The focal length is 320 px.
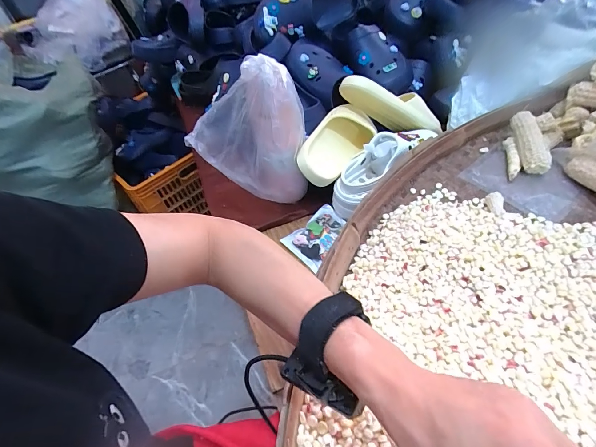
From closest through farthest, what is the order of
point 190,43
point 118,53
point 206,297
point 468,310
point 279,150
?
point 468,310 < point 279,150 < point 190,43 < point 206,297 < point 118,53

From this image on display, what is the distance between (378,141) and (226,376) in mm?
876

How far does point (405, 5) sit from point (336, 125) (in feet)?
1.498

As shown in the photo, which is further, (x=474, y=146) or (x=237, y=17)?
(x=237, y=17)

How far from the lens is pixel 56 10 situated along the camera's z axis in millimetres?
1775

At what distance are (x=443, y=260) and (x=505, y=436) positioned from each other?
1.034 ft

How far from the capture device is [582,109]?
0.523 m

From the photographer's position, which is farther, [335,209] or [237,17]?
[237,17]

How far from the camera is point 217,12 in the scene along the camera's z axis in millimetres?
1012

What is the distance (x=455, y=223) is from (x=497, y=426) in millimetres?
362

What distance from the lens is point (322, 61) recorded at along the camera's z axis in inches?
27.28

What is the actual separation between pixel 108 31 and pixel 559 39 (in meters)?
2.104

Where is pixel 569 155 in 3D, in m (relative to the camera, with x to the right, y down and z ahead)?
(0.431, -0.108, 0.501)

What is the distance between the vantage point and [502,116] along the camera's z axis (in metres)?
0.575

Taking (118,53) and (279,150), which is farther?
(118,53)

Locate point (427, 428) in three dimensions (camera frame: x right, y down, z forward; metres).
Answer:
(0.067, 0.106, 0.164)

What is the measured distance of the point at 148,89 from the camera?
1.274m

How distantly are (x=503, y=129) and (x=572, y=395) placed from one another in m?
0.472

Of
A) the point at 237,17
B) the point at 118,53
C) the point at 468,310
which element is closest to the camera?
the point at 468,310

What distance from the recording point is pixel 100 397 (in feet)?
0.592

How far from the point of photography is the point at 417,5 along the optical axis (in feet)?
2.613

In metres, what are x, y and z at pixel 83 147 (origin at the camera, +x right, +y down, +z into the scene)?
(-0.674, -0.239, 0.991)

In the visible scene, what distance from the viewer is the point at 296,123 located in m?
0.496
